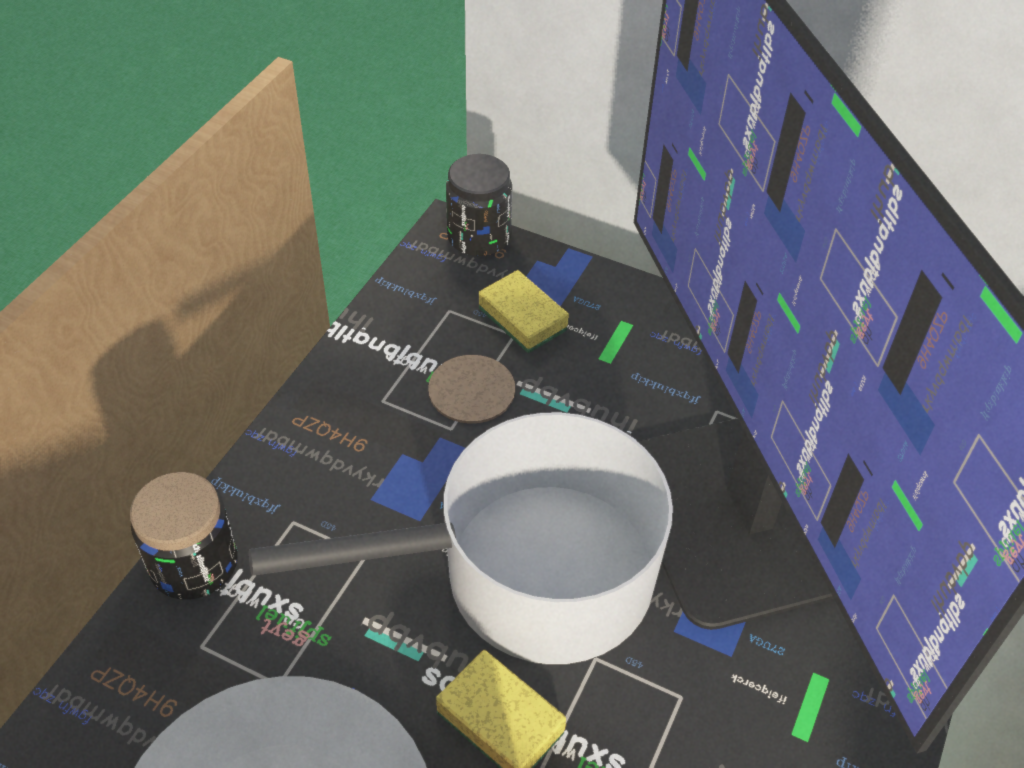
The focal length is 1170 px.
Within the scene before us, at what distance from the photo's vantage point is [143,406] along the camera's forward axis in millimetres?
1386

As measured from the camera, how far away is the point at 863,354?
82.0cm

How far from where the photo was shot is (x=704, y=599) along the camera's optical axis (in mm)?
1080

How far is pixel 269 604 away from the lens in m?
1.08

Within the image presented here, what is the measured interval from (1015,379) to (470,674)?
534mm

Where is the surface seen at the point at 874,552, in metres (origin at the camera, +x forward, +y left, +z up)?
(0.864, -0.268, -0.125)

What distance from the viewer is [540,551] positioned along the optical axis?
1117mm

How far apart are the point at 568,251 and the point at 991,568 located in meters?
0.76

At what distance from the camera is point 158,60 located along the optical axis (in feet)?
10.21

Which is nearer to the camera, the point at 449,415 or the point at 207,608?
the point at 207,608

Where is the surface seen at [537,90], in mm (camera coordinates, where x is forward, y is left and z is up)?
(1395, -30, 351)

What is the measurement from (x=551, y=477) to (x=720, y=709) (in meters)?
0.27

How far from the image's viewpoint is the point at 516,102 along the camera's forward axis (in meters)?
1.42

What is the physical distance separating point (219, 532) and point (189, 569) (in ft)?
0.14

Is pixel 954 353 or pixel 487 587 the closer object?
pixel 954 353

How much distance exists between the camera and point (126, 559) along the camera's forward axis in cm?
147.4

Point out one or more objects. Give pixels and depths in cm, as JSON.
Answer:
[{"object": "coaster", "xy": [471, 389], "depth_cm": 124.6}]

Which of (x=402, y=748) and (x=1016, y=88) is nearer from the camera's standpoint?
(x=402, y=748)
